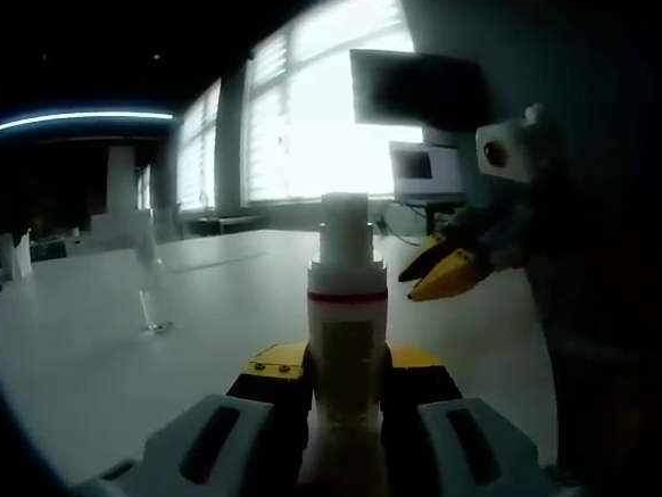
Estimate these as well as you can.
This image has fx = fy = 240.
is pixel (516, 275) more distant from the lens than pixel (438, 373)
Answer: yes
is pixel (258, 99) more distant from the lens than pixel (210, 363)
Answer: yes
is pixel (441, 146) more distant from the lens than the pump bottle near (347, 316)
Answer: yes
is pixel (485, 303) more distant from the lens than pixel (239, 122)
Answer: no
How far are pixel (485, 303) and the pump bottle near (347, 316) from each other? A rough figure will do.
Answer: 230 mm
